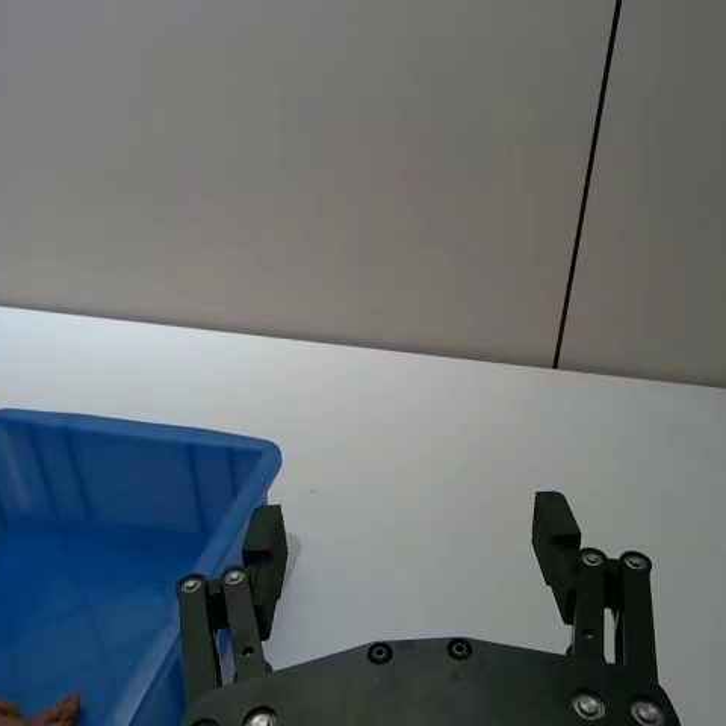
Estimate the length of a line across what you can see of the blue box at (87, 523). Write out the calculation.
Physical span ≈ 13.9 cm
Edge pixels: (67, 692), (101, 418)
Apparent span = √((101 − 67)² + (692 − 418)²) = 276 px
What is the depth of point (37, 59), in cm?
52.4
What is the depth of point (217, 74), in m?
0.506
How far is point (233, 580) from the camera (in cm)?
14.9
